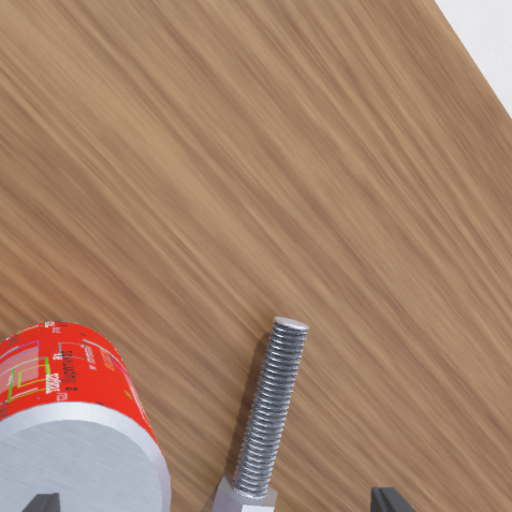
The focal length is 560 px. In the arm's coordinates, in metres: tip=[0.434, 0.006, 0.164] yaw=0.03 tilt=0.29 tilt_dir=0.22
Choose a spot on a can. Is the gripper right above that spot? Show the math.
Can: pixel (56, 430)
Where the gripper would land: (113, 306)
Error right in the picture ~ -0.031 m
Error up in the picture ~ -0.011 m
Picture right, in the arm's axes = (cos(yaw), sin(yaw)) = (cos(0.03), sin(0.03)) = (1.000, 0.030)
Picture up, in the arm's axes = (-sin(yaw), cos(yaw)) = (-0.030, 1.000)
Move = error right * picture right + error up * picture up = -0.031 * (1.000, 0.030) + (-0.011) * (-0.030, 1.000) = (-0.031, -0.012) m
Goal = tip + move = (0.434, 0.006) + (-0.031, -0.012) = (0.403, -0.006) m
Distance to move = sqrt((-0.031)**2 + (-0.012)**2) = 0.033 m
Lined up (within 0.02 m)? 0.033 >= 0.02, so no
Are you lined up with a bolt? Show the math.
Bolt: pixel (264, 425)
Where the gripper would land: (113, 306)
Error right in the picture ~ 0.073 m
Error up in the picture ~ -0.064 m
Picture right, in the arm's axes = (cos(yaw), sin(yaw)) = (cos(0.03), sin(0.03)) = (1.000, 0.030)
Picture up, in the arm's axes = (-sin(yaw), cos(yaw)) = (-0.030, 1.000)
Move = error right * picture right + error up * picture up = 0.073 * (1.000, 0.030) + (-0.064) * (-0.030, 1.000) = (0.075, -0.062) m
Goal = tip + move = (0.434, 0.006) + (0.075, -0.062) = (0.509, -0.056) m
Distance to move = sqrt(0.075**2 + (-0.062)**2) = 0.097 m
Lined up (within 0.02 m)? 0.097 >= 0.02, so no
